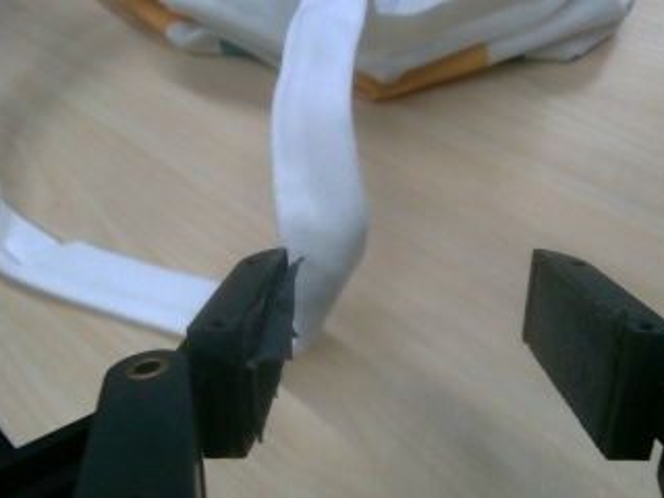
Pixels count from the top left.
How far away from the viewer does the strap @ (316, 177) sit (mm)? 121 mm
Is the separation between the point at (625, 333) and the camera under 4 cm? nope
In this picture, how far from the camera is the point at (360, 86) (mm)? 216 mm
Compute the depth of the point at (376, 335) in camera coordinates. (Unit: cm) 15.4 cm
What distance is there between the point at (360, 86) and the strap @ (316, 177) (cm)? 11.4 cm
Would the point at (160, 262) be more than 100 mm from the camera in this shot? yep
